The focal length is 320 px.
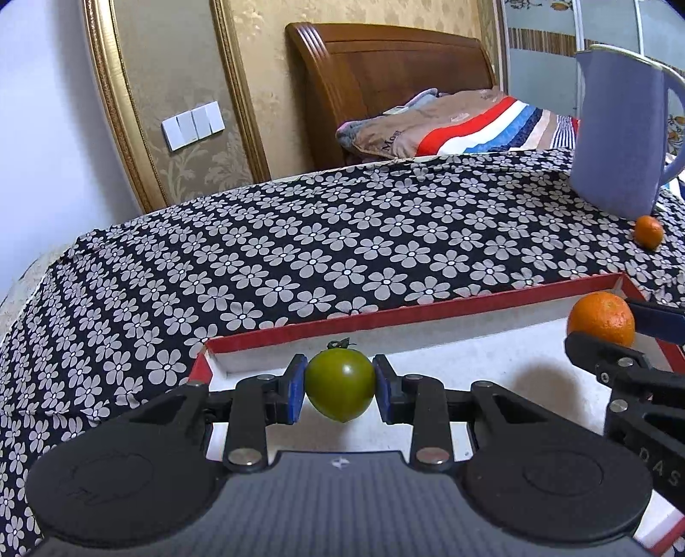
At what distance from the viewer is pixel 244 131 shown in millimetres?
857

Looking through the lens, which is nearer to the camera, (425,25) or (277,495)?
(277,495)

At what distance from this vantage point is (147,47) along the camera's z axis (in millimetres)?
535

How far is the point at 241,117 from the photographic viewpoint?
831mm

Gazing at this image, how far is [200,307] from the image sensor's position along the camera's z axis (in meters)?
0.279

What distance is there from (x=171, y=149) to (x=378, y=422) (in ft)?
2.752

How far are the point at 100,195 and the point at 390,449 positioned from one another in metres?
0.921

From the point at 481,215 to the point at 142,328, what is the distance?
0.376 m

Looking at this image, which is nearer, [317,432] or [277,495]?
[277,495]

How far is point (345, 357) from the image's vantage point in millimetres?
138

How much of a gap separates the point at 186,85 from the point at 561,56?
3.313m

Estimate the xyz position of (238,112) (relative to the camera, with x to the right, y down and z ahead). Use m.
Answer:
(-0.297, -0.510, 0.817)

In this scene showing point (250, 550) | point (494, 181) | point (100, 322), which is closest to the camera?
point (250, 550)

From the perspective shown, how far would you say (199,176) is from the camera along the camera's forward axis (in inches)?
31.89

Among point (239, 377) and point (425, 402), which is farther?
point (239, 377)

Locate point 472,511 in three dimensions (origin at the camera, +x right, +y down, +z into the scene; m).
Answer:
(0.023, 0.040, 0.042)

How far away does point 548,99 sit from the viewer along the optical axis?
7.476 ft

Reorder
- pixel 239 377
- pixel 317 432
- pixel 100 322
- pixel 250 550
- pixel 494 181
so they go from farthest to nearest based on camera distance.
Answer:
pixel 494 181, pixel 100 322, pixel 239 377, pixel 317 432, pixel 250 550

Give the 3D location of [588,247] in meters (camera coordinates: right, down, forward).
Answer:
(0.265, -0.040, 0.263)

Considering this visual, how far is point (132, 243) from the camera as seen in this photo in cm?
40.5

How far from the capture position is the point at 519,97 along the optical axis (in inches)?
97.91

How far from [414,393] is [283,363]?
0.402ft

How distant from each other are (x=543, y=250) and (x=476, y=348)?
6.02 inches
